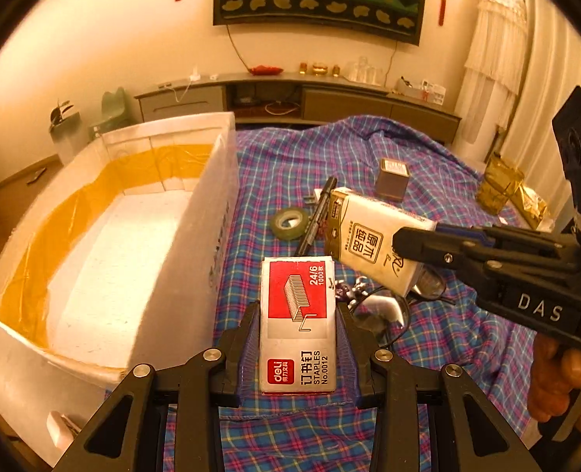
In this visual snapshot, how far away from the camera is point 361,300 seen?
22.7 cm

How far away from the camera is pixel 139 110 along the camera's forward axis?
59.58 inches

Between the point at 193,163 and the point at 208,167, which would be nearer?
the point at 208,167

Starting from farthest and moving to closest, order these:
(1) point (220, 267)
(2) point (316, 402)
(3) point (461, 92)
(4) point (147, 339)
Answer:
(3) point (461, 92) → (1) point (220, 267) → (2) point (316, 402) → (4) point (147, 339)

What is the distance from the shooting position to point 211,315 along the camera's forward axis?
0.645ft

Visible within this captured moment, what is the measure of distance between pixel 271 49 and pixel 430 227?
180.1 centimetres

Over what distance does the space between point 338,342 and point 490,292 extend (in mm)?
72

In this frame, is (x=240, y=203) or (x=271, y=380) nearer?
(x=271, y=380)

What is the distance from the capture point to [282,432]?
0.125 m

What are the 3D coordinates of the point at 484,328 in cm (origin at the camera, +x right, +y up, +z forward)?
(20.6, -9.6, 18.0)

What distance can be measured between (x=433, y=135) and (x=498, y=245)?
5.831 ft

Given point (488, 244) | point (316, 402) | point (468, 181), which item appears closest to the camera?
point (488, 244)

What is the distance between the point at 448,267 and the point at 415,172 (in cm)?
36.6

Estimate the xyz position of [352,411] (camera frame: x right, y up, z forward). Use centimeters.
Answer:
(4.9, -14.0, 15.1)

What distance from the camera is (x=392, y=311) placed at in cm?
22.0

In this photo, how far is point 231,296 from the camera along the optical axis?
0.746ft

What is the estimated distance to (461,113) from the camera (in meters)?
1.324

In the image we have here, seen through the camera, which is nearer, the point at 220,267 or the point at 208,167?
the point at 208,167

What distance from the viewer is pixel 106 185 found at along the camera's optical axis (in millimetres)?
296

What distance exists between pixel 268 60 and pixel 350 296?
1.780m

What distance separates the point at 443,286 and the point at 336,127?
39.4 centimetres

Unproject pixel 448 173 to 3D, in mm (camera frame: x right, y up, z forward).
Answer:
(357, 146, 448)

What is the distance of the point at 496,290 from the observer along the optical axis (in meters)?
0.069
